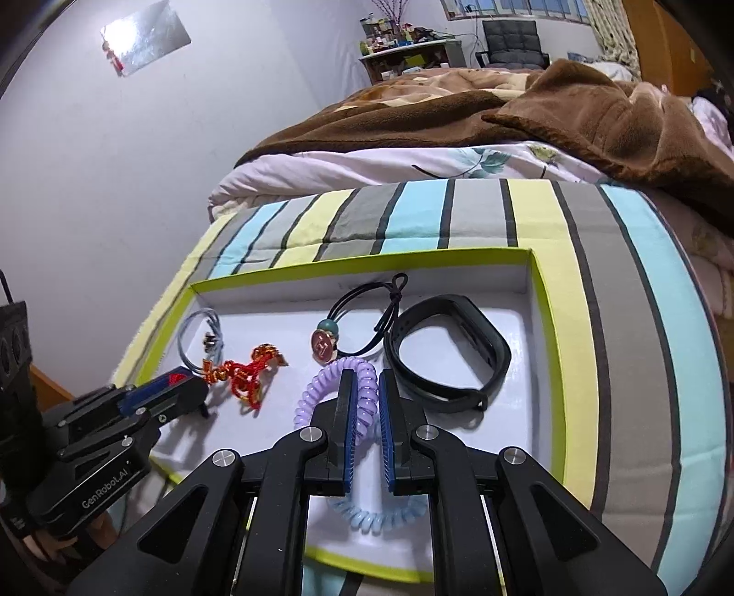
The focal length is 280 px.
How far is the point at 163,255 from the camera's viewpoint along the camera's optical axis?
1013mm

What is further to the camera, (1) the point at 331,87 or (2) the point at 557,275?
(1) the point at 331,87

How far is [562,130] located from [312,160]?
44.9 centimetres

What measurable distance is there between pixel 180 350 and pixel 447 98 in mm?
651

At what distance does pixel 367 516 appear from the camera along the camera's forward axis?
0.100 metres

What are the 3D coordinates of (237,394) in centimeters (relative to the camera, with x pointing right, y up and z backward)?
(-7.6, -5.1, -15.2)

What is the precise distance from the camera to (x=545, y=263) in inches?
6.15

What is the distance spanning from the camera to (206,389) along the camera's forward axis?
0.153 meters

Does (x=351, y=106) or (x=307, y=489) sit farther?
(x=351, y=106)

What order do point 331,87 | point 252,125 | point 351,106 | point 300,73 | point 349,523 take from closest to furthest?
1. point 349,523
2. point 351,106
3. point 252,125
4. point 300,73
5. point 331,87

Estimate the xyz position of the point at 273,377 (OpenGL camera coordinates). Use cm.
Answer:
(-5.8, -4.4, -17.0)

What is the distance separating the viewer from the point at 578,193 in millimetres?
183

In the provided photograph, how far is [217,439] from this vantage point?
0.500ft

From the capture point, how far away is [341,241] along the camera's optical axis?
0.234 metres

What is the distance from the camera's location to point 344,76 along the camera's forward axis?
1540 mm

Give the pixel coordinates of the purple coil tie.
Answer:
[321, 382]

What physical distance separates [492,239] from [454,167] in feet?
0.739

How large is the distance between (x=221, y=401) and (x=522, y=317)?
0.653ft
